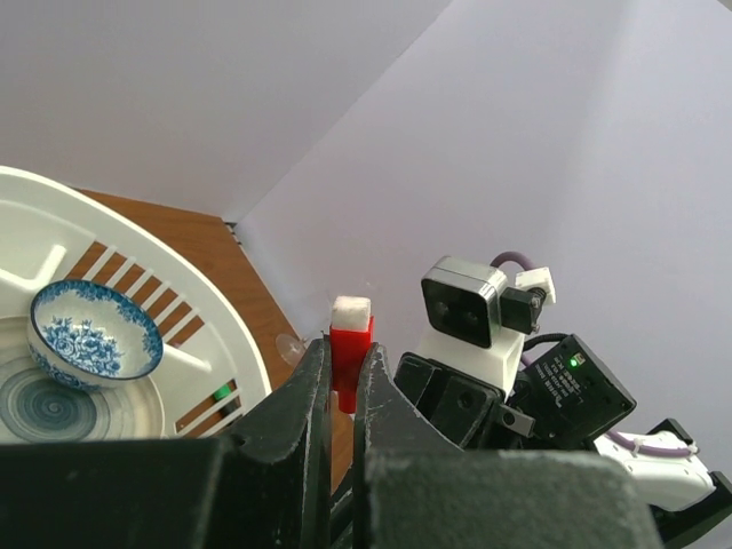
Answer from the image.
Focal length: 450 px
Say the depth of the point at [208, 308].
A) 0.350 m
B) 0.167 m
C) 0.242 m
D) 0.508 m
D)
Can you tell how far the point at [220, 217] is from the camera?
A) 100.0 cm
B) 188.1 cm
A)
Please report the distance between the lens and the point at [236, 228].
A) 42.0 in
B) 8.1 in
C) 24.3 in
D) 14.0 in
A)
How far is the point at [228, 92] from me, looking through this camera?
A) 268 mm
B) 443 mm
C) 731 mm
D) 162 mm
C)
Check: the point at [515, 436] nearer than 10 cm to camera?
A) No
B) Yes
A)
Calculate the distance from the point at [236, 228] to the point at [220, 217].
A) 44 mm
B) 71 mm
B)
